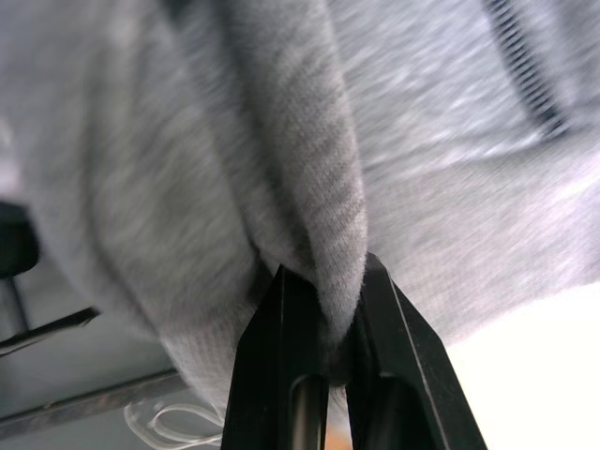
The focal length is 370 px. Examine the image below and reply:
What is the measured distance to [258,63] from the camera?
0.198ft

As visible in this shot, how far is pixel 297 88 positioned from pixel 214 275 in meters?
0.038

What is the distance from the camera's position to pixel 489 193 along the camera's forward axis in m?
0.091

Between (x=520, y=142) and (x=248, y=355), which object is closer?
(x=248, y=355)

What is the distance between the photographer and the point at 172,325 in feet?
0.218

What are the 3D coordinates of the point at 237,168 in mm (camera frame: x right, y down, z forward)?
(-10, -9, 63)

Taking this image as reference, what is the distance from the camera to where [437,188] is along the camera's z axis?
8.6 centimetres

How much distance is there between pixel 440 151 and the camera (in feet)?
0.277

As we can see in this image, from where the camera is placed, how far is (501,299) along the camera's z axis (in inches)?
3.95

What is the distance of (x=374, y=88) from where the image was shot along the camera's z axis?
0.077 metres

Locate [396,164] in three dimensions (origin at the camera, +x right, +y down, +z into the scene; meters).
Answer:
(0.022, -0.013, 0.081)

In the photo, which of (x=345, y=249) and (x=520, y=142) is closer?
(x=345, y=249)

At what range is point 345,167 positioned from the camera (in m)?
0.060

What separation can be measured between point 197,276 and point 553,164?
90mm

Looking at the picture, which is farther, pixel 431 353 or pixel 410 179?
pixel 410 179

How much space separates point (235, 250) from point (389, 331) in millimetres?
31

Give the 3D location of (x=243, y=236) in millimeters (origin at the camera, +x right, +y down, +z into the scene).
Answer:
(-10, 2, 70)

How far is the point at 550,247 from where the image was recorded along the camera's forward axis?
98 mm

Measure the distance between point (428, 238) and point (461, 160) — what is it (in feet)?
0.066

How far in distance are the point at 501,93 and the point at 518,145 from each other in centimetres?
1.4
